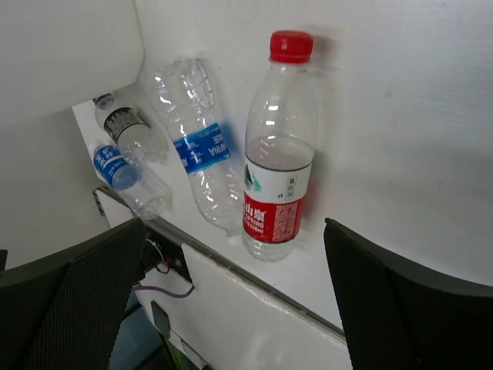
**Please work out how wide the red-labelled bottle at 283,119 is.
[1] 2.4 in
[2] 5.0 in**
1

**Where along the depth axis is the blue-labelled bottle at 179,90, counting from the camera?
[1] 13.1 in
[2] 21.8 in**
1

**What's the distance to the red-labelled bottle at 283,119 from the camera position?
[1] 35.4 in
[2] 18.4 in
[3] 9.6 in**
3

